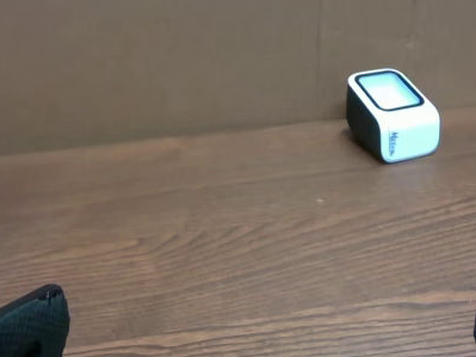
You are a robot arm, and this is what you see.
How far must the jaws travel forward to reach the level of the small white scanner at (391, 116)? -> 39.5cm from the fingertips.
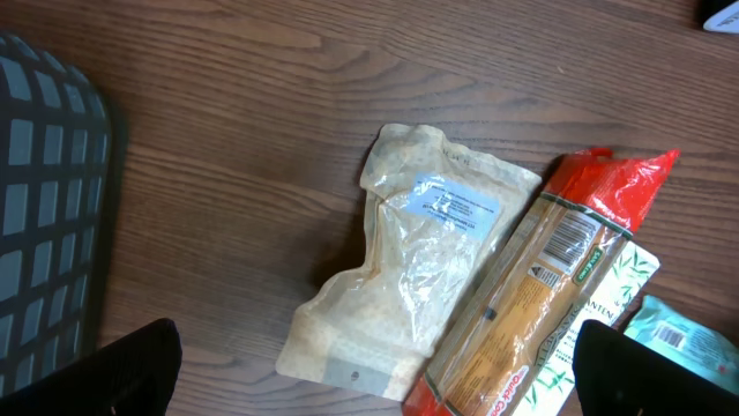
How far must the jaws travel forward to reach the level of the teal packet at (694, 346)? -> 17.4cm from the fingertips.
